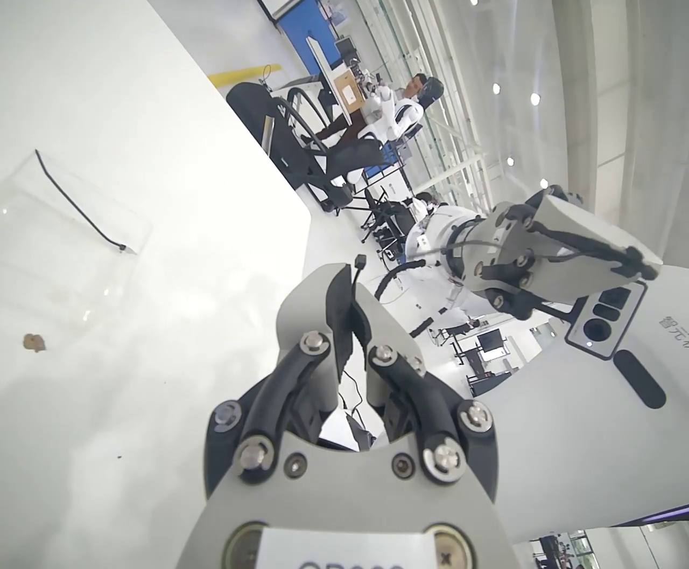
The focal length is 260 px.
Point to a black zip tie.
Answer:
(360, 262)

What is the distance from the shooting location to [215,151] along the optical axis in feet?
1.422

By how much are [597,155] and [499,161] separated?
209.0 cm

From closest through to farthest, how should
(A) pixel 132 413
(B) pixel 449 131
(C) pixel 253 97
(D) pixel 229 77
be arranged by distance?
(A) pixel 132 413 < (C) pixel 253 97 < (D) pixel 229 77 < (B) pixel 449 131

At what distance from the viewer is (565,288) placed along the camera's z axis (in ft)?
0.416

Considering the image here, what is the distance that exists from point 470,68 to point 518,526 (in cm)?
632.0

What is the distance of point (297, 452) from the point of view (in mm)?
62

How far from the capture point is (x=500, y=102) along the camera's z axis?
4.644 metres

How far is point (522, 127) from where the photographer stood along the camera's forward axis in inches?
183.00

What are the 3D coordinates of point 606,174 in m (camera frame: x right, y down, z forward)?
(3.967, -1.711, 3.671)

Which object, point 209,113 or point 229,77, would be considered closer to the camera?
point 209,113

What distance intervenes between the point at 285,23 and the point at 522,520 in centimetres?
626.8

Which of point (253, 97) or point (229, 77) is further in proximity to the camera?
point (229, 77)

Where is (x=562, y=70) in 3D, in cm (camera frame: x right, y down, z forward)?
(320.4, -325.2, 351.1)

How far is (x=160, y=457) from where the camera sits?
0.627ft

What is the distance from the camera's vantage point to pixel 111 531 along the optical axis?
14.5cm

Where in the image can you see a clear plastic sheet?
(64, 260)

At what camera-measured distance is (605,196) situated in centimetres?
391.5

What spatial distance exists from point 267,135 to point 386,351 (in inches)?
44.41
